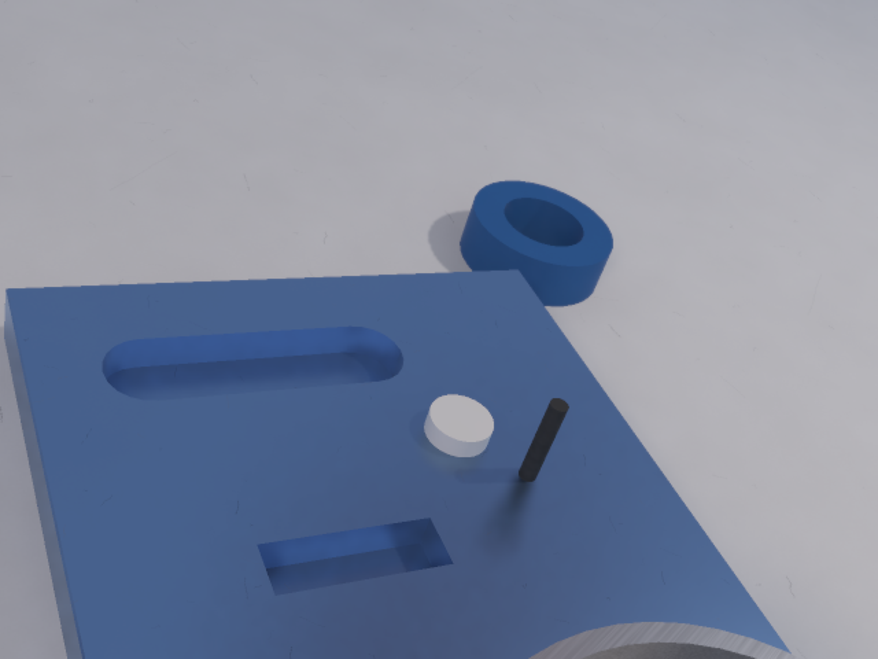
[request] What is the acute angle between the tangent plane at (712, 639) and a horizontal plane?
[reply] 1°
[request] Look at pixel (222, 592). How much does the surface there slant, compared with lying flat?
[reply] 0°
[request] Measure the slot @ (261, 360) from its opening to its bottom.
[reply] 11 mm
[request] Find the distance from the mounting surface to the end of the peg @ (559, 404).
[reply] 27 mm
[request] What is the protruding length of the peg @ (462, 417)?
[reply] 6 mm
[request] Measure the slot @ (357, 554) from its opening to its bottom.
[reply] 10 mm
